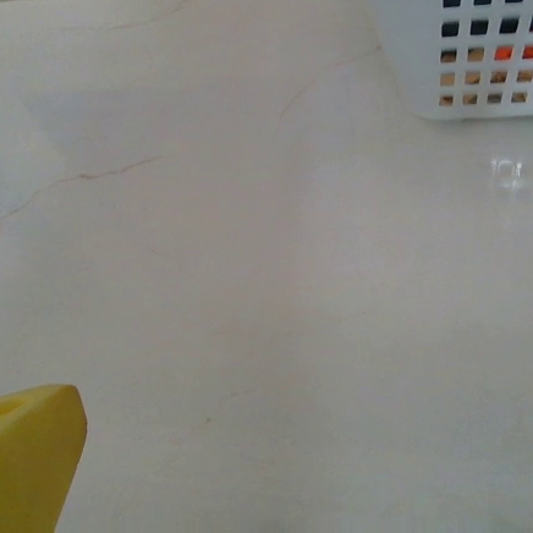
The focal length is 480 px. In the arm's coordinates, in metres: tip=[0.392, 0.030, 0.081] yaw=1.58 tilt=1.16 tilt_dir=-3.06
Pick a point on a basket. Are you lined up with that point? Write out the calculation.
Basket: at (520, 31)
Where the gripper would land if lowered vertically: (355, 488)
Offset right in the picture ≈ 0.071 m
Offset up in the picture ≈ 0.133 m
Picture right, in the arm's axes = (cos(yaw), sin(yaw)) = (cos(1.58), sin(1.58)) = (-0.009, 1.000)
Picture up, in the arm's axes = (-sin(yaw), cos(yaw)) = (-1.000, -0.009)
Move = offset right * picture right + offset up * picture up = 0.071 * (-0.009, 1.000) + 0.133 * (-1.000, -0.009) = (-0.134, 0.070) m
New position = tip + move = (0.392, 0.030) + (-0.134, 0.070) = (0.258, 0.100) m
Distance to move = sqrt((-0.134)^2 + 0.070^2) = 0.151 m
Lined up (within 0.02 m)? 0.151 >= 0.02, so no
